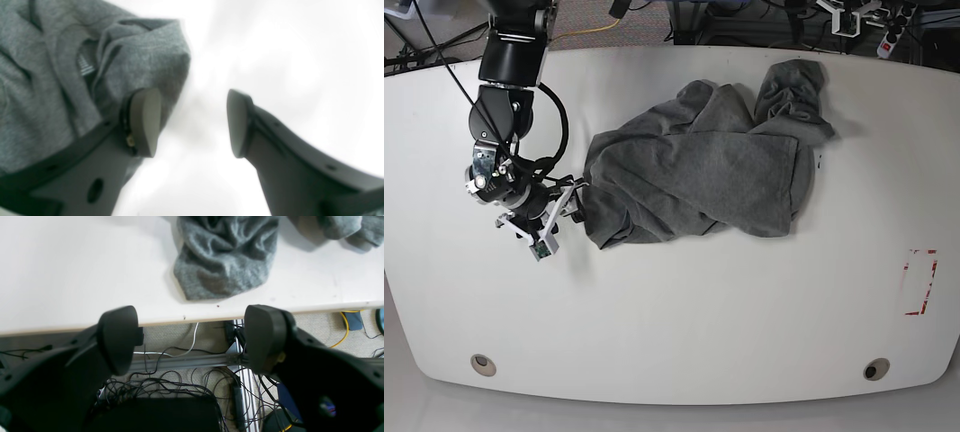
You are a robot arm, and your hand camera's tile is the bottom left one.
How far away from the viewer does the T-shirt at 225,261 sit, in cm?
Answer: Maybe 13.8 cm.
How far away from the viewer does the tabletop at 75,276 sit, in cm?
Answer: Maybe 17.4 cm.
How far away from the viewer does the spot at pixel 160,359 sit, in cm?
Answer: Maybe 87.5 cm.
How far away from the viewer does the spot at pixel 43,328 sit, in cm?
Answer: Maybe 17.2 cm.
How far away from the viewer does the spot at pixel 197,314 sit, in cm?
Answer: Maybe 15.9 cm.
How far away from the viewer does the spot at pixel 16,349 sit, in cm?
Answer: Maybe 96.2 cm.
